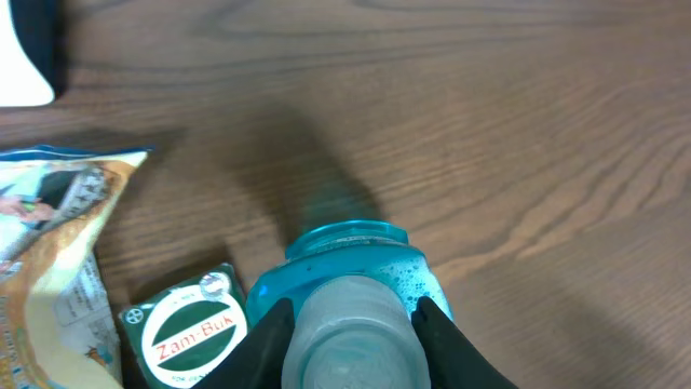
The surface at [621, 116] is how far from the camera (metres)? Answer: Maybe 0.348 metres.
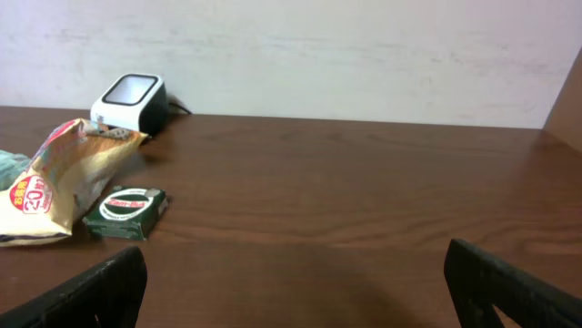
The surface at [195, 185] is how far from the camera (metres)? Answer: Maybe 0.406 metres.
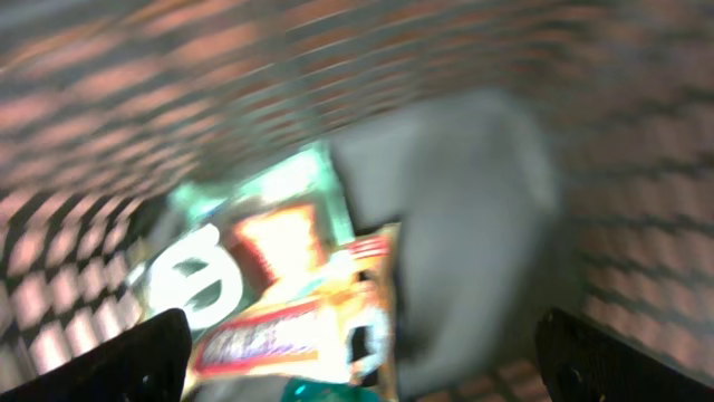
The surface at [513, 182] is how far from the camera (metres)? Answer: Maybe 0.311 metres.
